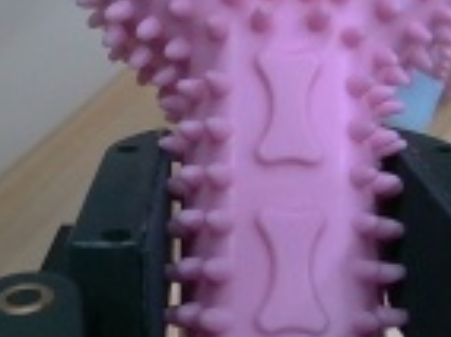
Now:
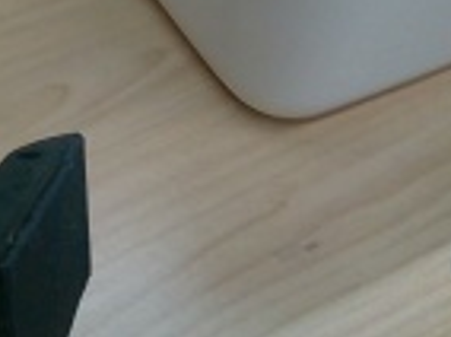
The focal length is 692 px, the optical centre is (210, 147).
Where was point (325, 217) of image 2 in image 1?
out of view
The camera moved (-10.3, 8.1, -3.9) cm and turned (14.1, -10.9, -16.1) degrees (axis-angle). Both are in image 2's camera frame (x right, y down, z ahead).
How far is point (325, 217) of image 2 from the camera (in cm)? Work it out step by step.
Same point in image 1: out of view, so can't triangulate
Estimated depth ~ 27.0 cm
